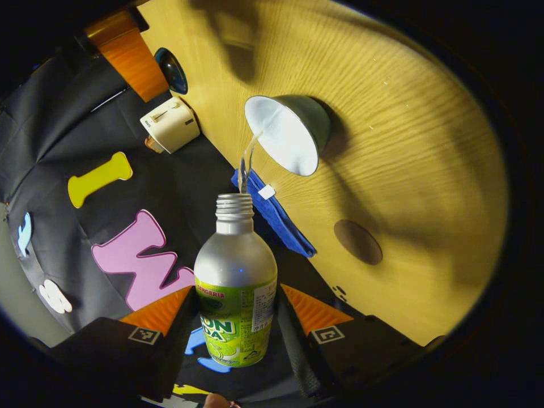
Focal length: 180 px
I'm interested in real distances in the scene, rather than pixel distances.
Could you work out the distance between the point at (166, 280) and the point at (318, 314)? Reply in plain English.
Answer: The estimated distance from the point at (318, 314) to the point at (166, 280) is 19.1 inches.
Is the point at (112, 232) nearer the camera than the point at (252, 292) is?
Answer: No.
From where this photo was taken, how far away is the point at (318, 314)? Reply in plain English.
Answer: Looking through the camera, the point at (318, 314) is about 3.6 inches away.
Looking at this photo, what's the depth of the point at (166, 280)? Reply in plain English.
Answer: The range from the camera to the point at (166, 280) is 16.1 inches.
Guess how far the point at (372, 145) is from the lens. Reply in plain English.
Answer: The point at (372, 145) sits 5.7 inches from the camera.
What is the distance between the camera and the point at (232, 217)? Reply in plain English.
Answer: The point at (232, 217) appears at a camera distance of 4.5 inches.
How far into the scene is the point at (161, 324), counting from the camera? Reply in plain English.
Answer: The estimated depth of the point at (161, 324) from the camera is 2.6 inches.
